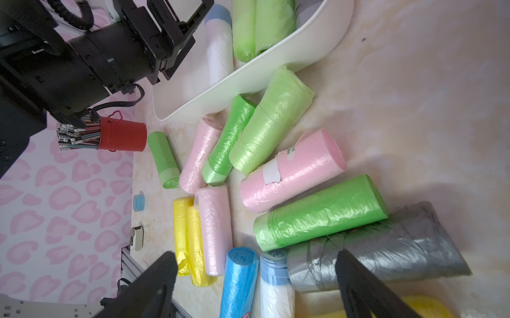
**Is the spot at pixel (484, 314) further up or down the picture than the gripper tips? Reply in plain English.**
In the picture, the spot at pixel (484, 314) appears further down.

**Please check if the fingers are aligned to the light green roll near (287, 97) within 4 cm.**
No

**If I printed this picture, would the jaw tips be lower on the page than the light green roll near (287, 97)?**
Yes.

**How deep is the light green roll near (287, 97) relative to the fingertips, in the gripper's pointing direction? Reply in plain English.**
In the pointing direction, the distance still to close between the jaws and the light green roll near (287, 97) is 5.9 in.

